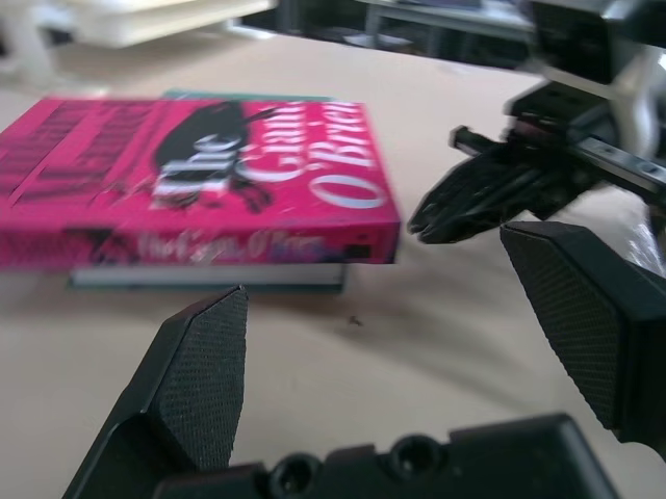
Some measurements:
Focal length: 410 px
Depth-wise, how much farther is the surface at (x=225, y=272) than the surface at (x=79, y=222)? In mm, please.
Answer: 38 millimeters
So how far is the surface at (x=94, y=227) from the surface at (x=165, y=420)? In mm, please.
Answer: 138 millimeters
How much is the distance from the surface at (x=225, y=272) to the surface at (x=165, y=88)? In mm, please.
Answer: 304 millimeters
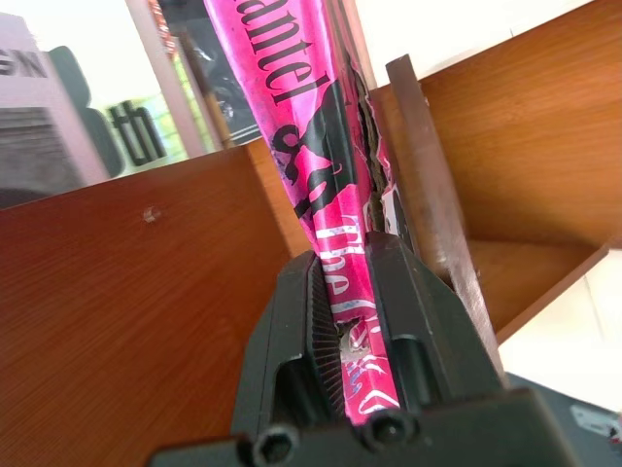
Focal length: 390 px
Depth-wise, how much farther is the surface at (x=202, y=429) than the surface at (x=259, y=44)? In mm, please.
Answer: 165 millimeters
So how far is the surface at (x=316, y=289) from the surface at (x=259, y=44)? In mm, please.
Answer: 53 millimeters
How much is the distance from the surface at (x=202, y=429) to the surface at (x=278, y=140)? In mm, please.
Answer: 226 millimeters
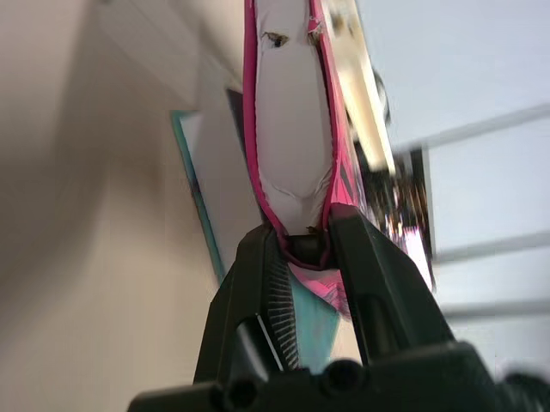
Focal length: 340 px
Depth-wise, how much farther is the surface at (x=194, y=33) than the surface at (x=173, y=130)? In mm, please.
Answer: 44 millimeters
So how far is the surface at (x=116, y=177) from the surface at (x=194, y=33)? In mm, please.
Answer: 127 millimeters
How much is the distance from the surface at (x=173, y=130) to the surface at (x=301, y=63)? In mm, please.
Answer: 79 millimeters
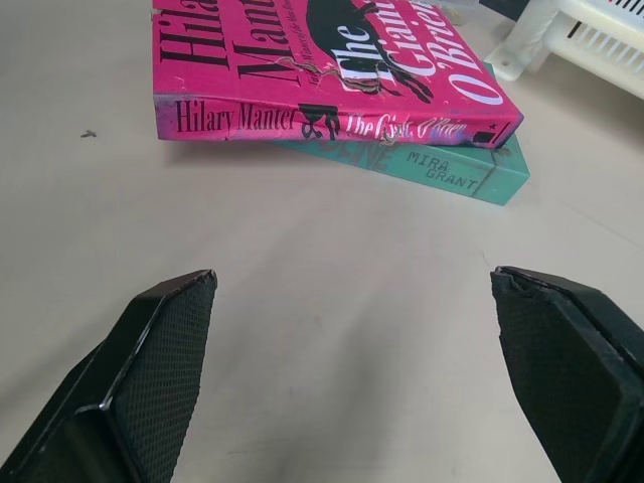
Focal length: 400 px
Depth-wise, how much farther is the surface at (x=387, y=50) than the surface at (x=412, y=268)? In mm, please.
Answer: 56 millimeters
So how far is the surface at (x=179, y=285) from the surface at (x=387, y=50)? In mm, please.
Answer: 264 millimeters
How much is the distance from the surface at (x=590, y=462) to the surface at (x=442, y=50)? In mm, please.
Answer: 311 millimeters
